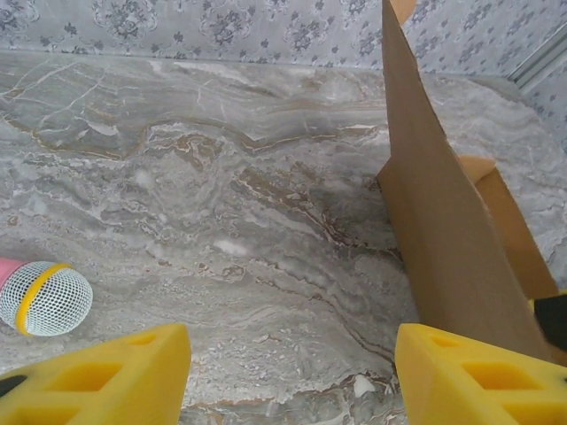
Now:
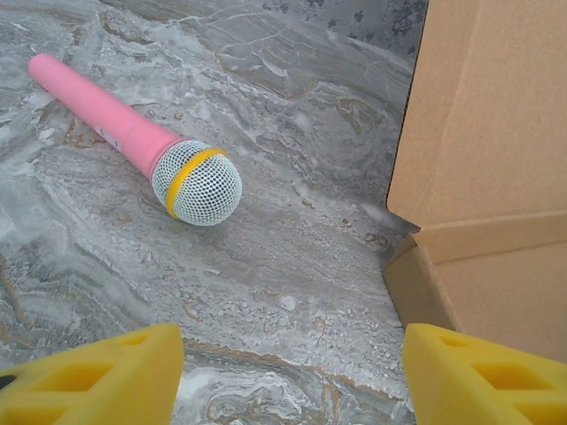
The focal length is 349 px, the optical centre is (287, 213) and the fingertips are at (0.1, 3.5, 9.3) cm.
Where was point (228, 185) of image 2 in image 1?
[77, 292]
